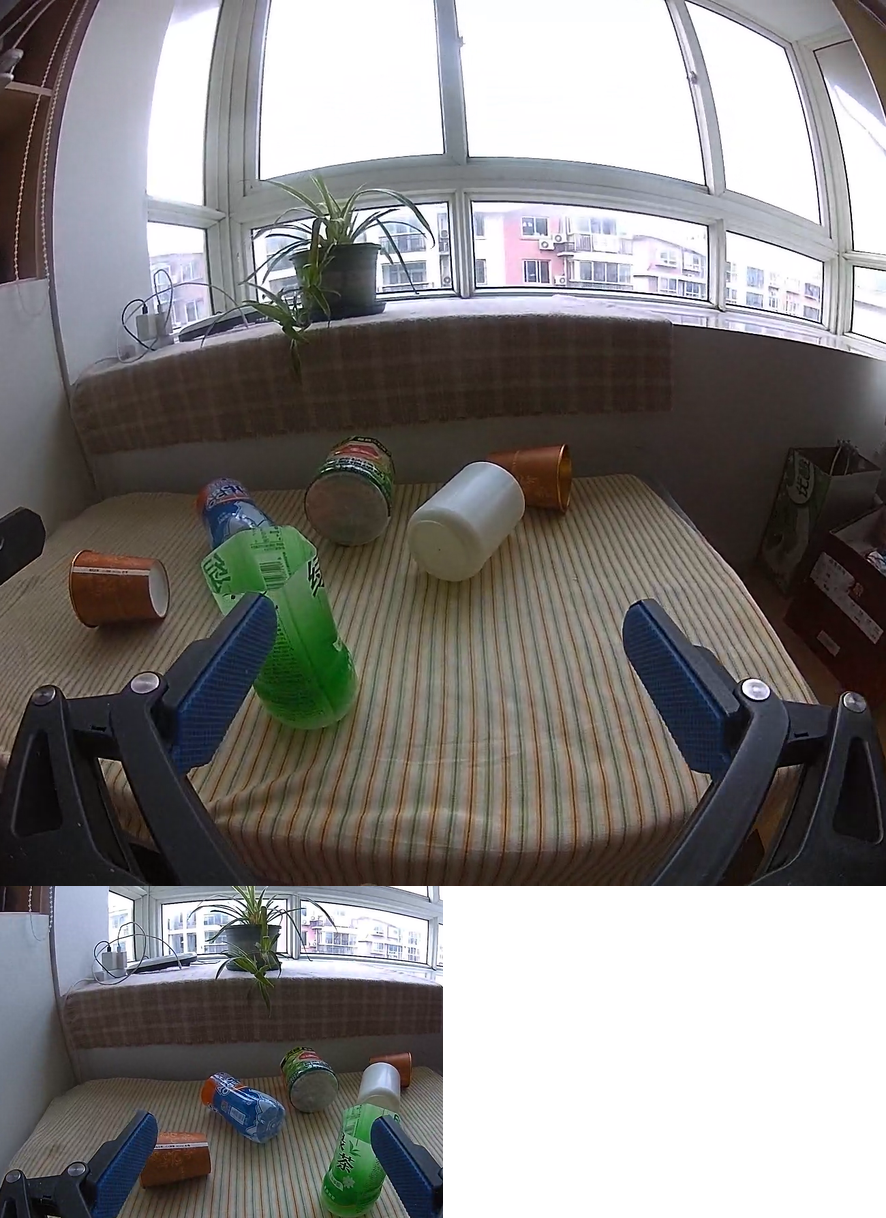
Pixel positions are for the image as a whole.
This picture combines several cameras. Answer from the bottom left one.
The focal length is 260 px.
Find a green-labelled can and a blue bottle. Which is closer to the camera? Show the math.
Green-labelled can: at (309, 1084), depth ~ 39.9 cm
Blue bottle: at (244, 1113), depth ~ 33.5 cm
Comparison: 33.5 < 39.9
Answer: blue bottle
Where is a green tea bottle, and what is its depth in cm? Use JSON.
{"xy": [356, 1162], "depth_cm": 19.9}
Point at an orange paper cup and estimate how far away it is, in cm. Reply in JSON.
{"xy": [177, 1160], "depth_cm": 25.5}
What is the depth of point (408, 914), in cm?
123.5
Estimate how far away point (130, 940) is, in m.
1.066
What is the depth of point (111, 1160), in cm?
7.1
